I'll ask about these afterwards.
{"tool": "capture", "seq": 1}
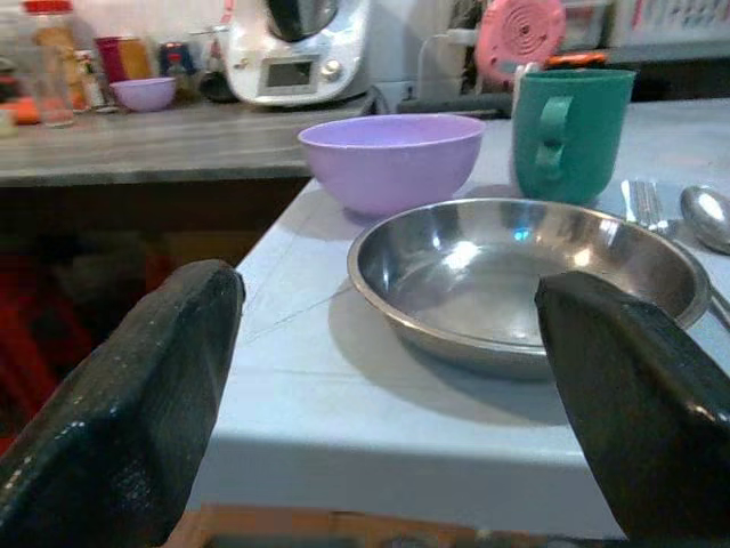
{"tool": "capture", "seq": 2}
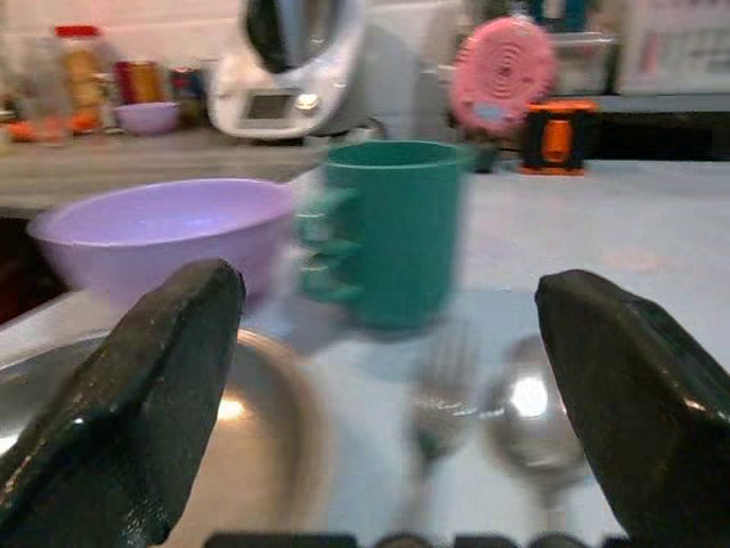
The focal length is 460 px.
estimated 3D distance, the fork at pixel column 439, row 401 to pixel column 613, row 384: 0.123 m.
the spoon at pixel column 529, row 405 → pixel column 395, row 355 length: 0.081 m.
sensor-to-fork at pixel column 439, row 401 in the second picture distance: 0.191 m.
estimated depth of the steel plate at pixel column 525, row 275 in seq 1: 0.262 m.
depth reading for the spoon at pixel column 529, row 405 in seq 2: 0.171 m.
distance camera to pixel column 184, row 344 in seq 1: 0.070 m.
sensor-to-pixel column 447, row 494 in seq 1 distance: 0.176 m.
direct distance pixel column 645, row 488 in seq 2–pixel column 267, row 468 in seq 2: 0.127 m.
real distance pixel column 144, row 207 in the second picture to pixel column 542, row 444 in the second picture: 0.290 m.
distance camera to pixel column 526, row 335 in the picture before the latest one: 0.219 m.
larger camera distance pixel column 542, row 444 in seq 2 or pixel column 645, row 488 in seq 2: Pixel column 542, row 444 in seq 2.
